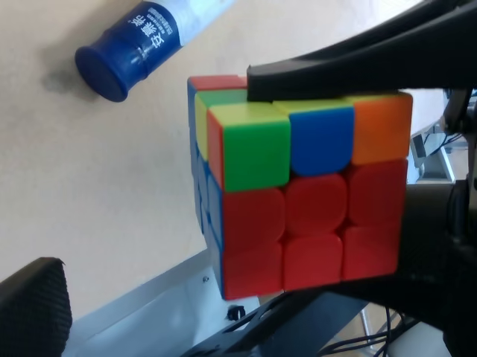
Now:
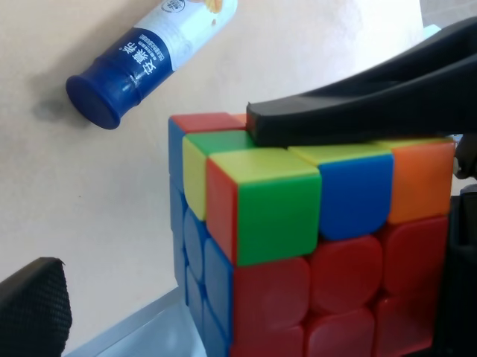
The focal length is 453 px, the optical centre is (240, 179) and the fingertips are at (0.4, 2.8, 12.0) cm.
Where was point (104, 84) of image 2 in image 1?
[113, 55]
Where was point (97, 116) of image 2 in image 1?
[105, 88]
